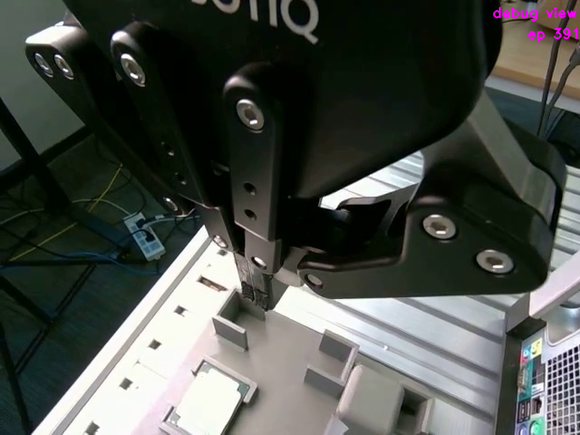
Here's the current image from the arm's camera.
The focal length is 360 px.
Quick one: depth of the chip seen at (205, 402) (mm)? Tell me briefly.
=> Around 293 mm.
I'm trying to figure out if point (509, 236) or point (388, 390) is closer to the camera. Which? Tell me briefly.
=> point (509, 236)
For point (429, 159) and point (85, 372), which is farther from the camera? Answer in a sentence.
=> Point (85, 372) sits farther back.
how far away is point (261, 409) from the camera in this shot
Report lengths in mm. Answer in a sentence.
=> That's 306 mm.
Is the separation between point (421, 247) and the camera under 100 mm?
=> Yes.
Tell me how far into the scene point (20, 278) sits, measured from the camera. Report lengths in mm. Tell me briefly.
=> Close to 1242 mm.
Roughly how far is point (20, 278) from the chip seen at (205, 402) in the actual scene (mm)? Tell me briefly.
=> Just about 1295 mm.
